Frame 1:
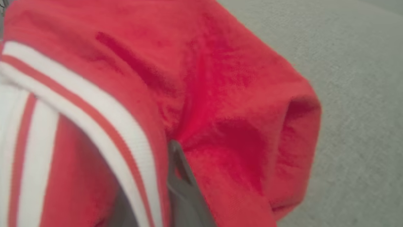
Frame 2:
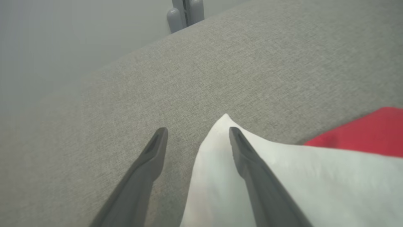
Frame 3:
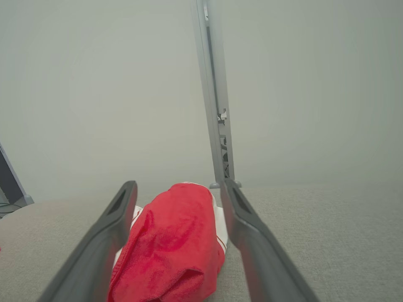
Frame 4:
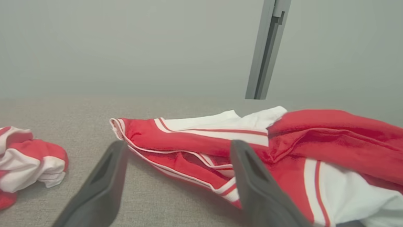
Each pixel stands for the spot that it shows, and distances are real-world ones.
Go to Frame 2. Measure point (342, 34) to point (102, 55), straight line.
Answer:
That's roughly 18.6 inches.
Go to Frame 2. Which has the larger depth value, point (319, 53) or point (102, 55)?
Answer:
Point (102, 55) is deeper.
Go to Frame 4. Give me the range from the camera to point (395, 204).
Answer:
Its depth is about 8.5 inches.
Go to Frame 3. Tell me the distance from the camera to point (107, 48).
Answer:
Depth: 25.8 inches.
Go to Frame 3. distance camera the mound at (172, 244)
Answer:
Depth: 8.5 inches.
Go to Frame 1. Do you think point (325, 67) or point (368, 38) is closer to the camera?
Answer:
Point (325, 67) is the nearer one.
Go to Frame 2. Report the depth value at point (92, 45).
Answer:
The depth is 14.0 inches.
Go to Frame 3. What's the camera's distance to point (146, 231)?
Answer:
It's 8.9 inches away.
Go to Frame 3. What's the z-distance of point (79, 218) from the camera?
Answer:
Close to 16.2 inches.
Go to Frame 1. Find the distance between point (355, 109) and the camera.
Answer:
Depth: 9.4 inches.
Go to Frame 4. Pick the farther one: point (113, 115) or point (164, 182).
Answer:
Point (113, 115) sits farther back.
